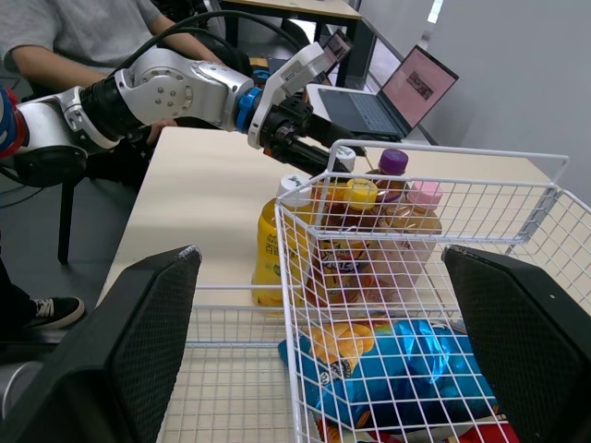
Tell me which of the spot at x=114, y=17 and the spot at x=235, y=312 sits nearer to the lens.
Going with the spot at x=235, y=312.
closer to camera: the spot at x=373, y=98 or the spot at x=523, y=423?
The spot at x=523, y=423 is closer.
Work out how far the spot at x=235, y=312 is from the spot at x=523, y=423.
About 13.2 inches.
